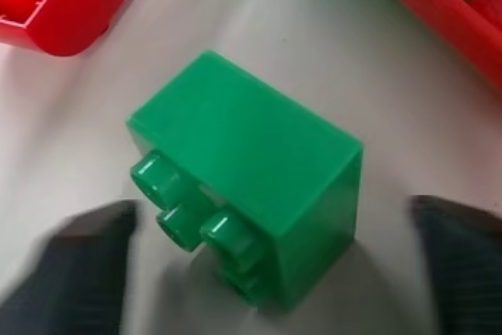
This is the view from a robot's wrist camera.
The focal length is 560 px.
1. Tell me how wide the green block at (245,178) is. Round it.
approximately 0.04 meters
